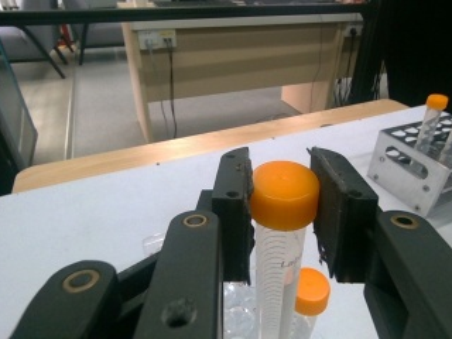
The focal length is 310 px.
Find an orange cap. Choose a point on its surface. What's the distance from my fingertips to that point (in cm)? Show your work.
Where the fingertips would meet: at (275, 174), depth ~ 11.2 cm
Orange cap: at (278, 215), depth ~ 9.2 cm
Ahead = object depth - fingertip depth = 9.2 - 11.2 = -2.0 cm
Right of the fingertips ~ -0.1 cm
Down from the fingertips ~ 1.2 cm
Distance = sqrt(ahead**2 + right**2 + down**2) = sqrt((-2.0)**2 + (-0.1)**2 + 1.2**2) = 2.3 cm
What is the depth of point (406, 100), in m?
1.475
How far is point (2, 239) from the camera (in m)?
0.327
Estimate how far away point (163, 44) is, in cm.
145.3
